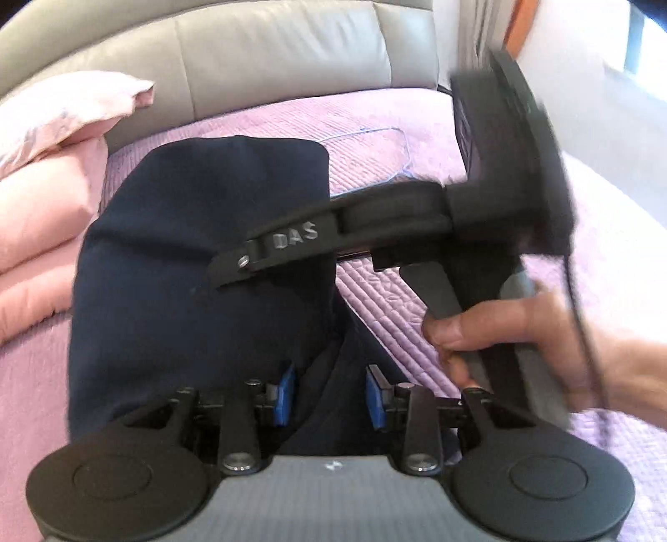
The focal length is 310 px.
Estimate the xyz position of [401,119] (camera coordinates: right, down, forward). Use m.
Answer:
(0.155, -0.379, 0.641)

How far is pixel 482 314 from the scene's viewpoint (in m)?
0.10

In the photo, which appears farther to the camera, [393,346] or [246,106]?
[246,106]

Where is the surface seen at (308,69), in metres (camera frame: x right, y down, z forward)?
(-0.081, -0.605, 0.724)

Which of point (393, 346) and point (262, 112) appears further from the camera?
point (262, 112)

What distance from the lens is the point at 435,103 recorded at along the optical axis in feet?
2.43

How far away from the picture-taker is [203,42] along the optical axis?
0.55m

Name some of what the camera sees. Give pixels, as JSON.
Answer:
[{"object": "navy garment", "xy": [200, 267]}, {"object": "pink pillows", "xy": [46, 209]}]

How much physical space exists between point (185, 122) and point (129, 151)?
177 millimetres

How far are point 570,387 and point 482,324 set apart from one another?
0.167ft

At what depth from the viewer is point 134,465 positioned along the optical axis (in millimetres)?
45

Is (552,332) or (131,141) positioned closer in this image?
(552,332)

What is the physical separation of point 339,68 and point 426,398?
0.95 metres

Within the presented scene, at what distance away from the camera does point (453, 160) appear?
1.647 ft

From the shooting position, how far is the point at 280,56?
0.67 meters

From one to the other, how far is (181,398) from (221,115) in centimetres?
85.8

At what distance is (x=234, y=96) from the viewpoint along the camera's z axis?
69.6 centimetres

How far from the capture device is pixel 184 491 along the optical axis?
0.04 meters
